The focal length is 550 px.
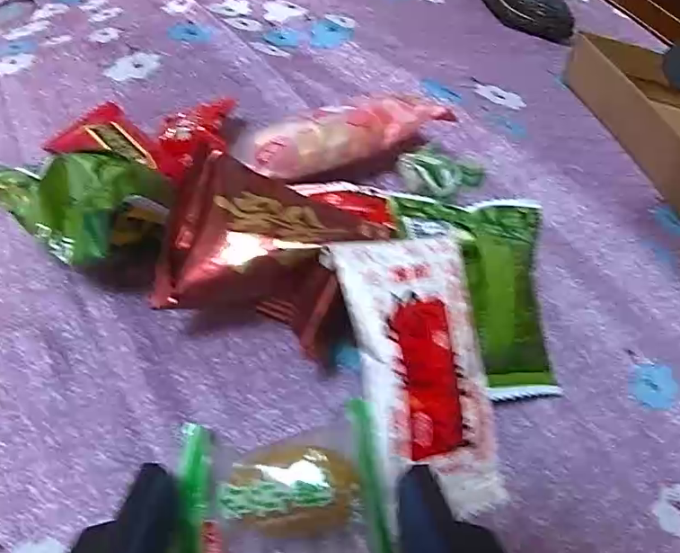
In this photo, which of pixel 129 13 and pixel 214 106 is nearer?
pixel 214 106

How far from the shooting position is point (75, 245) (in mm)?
138

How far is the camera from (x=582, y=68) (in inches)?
12.19

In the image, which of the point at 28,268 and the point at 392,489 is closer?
the point at 392,489

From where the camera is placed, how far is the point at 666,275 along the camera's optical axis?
21.6cm

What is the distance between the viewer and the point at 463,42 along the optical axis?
329 millimetres

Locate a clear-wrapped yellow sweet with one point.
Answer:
[291, 488]

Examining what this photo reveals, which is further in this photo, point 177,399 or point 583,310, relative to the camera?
point 583,310

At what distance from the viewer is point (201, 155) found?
0.15m

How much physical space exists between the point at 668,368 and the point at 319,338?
0.439 ft

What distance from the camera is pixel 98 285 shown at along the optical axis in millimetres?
155

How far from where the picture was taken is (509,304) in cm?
14.5

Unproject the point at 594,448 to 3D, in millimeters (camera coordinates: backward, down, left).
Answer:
(-151, 50, -79)

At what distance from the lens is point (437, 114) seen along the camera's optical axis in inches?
8.41

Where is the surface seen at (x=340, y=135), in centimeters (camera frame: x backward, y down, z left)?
(-19.1, -5.0, -0.1)

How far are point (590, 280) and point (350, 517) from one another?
0.444ft

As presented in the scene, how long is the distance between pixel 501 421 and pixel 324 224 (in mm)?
75

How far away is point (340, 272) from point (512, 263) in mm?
52
